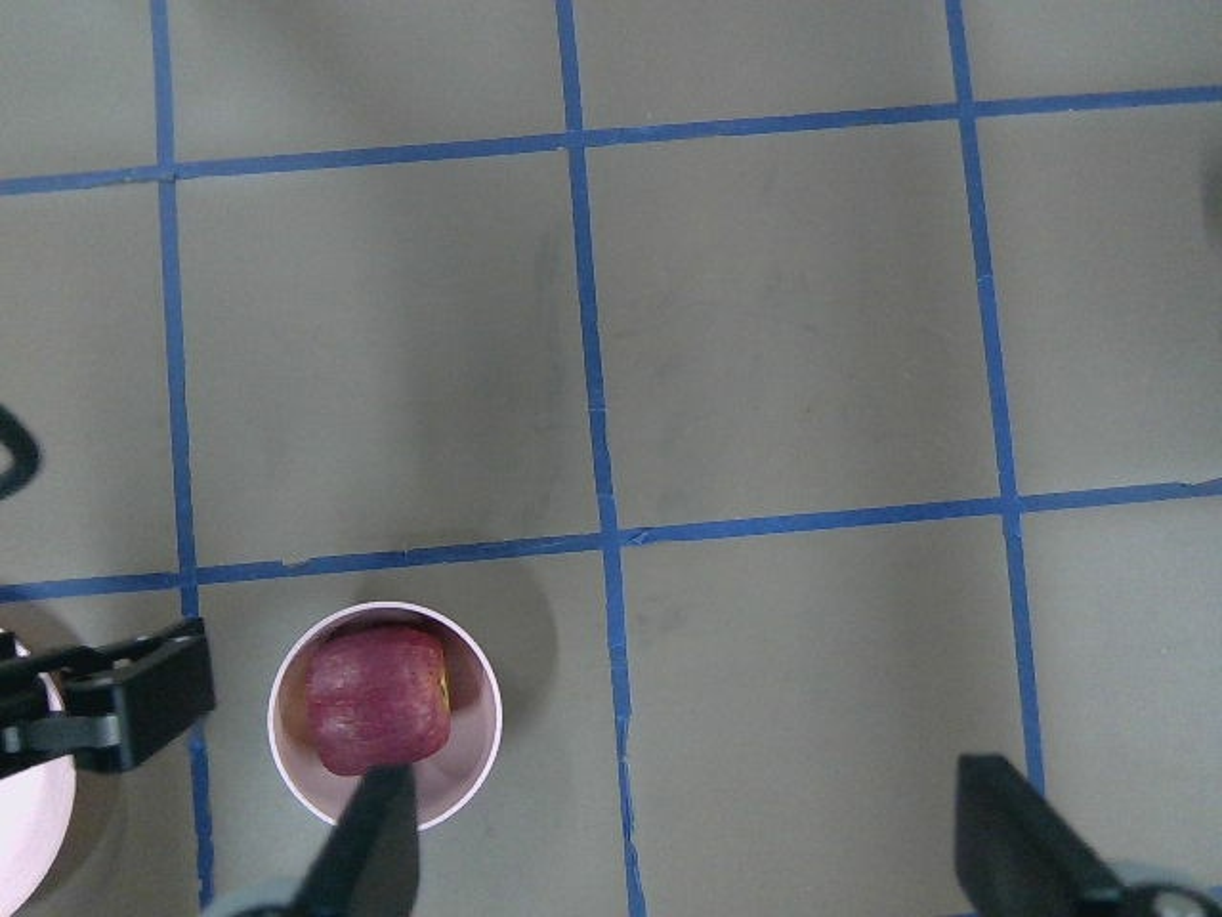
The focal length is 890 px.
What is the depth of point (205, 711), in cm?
31.1
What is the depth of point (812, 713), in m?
0.512
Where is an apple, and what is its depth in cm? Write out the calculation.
Position in the image: (375, 679)
Edge pixels: (309, 707), (447, 690)
Apparent span = sqrt((447 - 309)^2 + (707 - 690)^2) = 139 px
Physical span ≈ 6.9 cm
Depth = focal length * physical span / apparent span = 890 * 6.9 / 139 = 44.2 cm
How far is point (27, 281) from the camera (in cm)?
51.5
